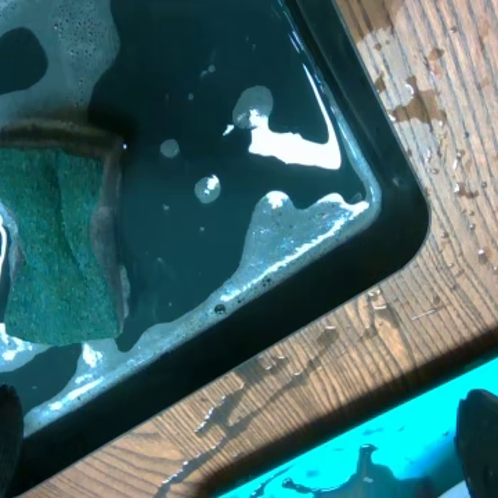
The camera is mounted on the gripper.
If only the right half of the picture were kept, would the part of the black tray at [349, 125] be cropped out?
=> no
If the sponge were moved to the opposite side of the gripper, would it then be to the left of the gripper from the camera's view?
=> no
